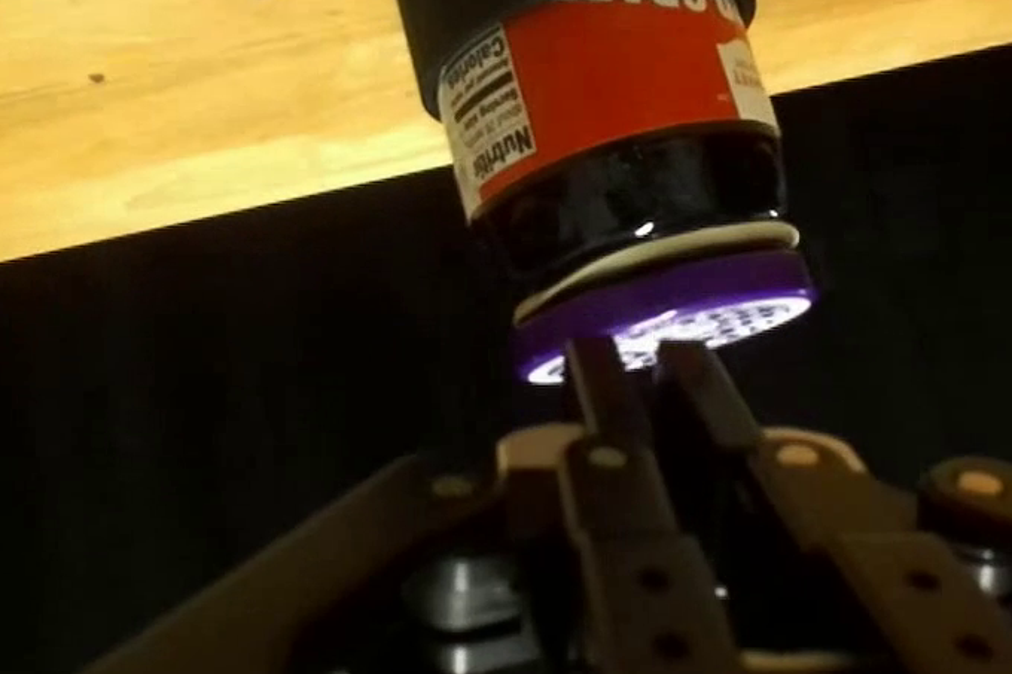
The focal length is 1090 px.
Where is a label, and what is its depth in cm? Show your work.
Position in the image: (622, 63)
Opposite edges: (443, 125), (745, 39)
Span in pixels = sqrt((745 - 443)**2 + (125 - 39)**2) = 314 px
Physical span ~ 6.6 cm
Distance = focal length * physical span / span in pixels = 1090 * 6.6 / 314 = 22.9 cm
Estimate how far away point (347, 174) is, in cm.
48.3
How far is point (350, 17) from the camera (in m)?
0.352
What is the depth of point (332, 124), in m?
0.428
